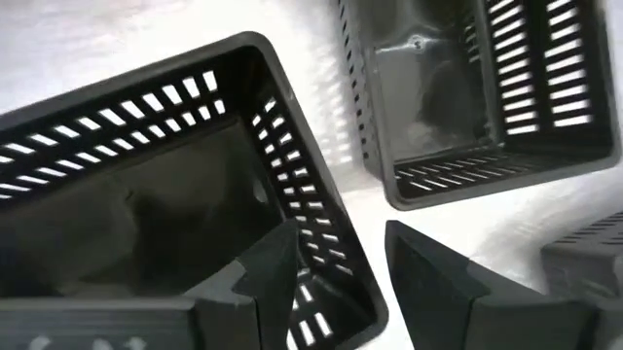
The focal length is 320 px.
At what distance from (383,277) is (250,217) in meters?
0.09

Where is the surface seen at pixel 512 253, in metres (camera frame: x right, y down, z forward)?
(0.129, 0.049, 0.204)

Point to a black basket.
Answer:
[146,194]

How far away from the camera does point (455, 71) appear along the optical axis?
19.3cm

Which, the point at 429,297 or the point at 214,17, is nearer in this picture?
the point at 429,297

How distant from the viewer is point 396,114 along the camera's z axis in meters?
0.18

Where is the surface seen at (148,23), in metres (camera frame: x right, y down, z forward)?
(-0.085, -0.079, 0.160)

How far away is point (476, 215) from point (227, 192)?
0.494 ft

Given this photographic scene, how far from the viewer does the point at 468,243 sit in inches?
7.64

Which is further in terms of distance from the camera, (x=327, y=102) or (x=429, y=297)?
(x=327, y=102)

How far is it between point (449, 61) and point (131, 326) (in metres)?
0.21

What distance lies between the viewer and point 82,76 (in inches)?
6.03

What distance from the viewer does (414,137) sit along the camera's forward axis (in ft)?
0.62

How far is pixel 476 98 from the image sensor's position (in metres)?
0.20

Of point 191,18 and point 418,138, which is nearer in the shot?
point 191,18

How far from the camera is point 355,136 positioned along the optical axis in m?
0.18

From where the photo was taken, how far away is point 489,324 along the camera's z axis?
2.09 inches

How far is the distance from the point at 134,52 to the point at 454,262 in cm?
17.2
